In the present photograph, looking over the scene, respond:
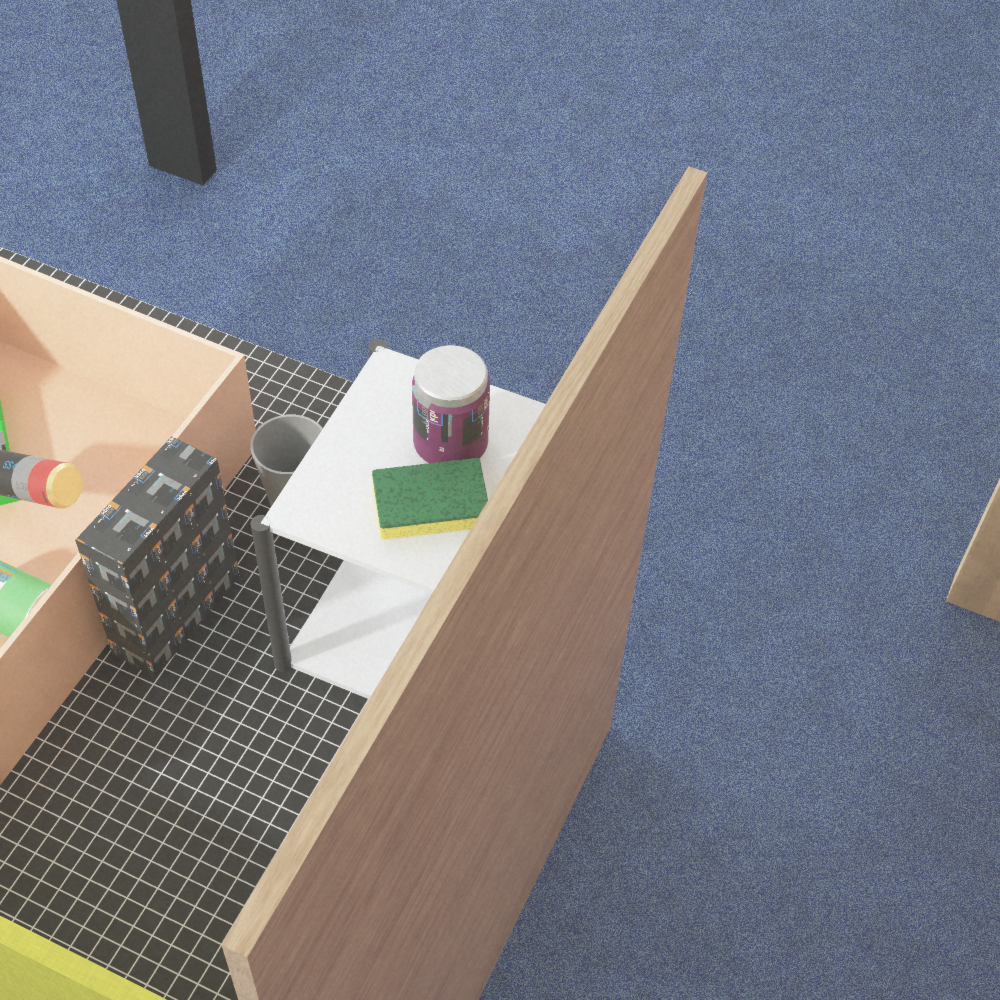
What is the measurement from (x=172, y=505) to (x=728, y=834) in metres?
1.097

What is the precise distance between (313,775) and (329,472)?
342mm

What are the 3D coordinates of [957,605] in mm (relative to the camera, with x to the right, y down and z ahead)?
(757, 174, 2588)

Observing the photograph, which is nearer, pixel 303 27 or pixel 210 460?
pixel 210 460

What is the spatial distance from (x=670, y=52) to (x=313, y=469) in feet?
7.068

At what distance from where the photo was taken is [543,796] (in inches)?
80.49

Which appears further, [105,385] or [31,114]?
[31,114]

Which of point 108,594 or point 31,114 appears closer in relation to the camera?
point 108,594

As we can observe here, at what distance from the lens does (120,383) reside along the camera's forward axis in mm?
2000

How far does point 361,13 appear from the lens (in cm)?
350.4

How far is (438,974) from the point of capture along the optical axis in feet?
5.877

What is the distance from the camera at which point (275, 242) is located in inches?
120.50

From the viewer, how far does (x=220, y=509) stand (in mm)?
1730

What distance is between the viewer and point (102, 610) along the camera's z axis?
1.704 meters

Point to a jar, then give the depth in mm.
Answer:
(450, 405), 1528 mm

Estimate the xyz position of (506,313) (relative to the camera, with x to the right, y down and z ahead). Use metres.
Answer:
(0.012, -0.353, 2.964)

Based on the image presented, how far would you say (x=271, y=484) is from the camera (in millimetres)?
1835

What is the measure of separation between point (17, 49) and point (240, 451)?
1.876 m

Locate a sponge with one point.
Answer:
[428, 497]
